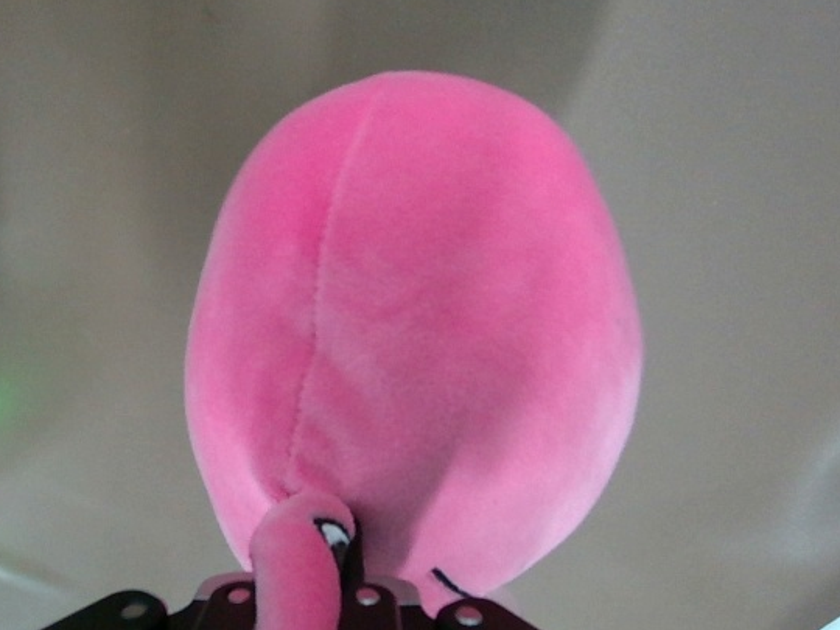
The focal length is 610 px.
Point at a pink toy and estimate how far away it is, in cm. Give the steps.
Location: (416, 352)
Edge pixels: (190, 431), (638, 325)
Apparent size = √((638 - 190)² + (431 - 325)²) = 460 px
Real size ≈ 16.3 cm
Distance = focal length · real size / apparent size = 610 · 16.3 / 460 = 21.6 cm
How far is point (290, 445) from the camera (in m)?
0.185
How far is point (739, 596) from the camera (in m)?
0.542
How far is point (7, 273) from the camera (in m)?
0.585
